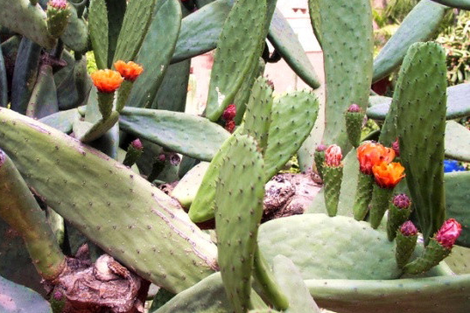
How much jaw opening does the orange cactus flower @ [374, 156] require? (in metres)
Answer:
0.05 metres.
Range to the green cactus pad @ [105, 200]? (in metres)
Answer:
1.32 metres.
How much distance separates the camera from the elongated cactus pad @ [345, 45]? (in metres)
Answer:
1.59 metres.
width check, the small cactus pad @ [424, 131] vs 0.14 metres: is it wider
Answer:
No.
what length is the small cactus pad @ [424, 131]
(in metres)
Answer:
0.26 metres.
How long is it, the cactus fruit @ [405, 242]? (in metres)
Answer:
0.06 metres.
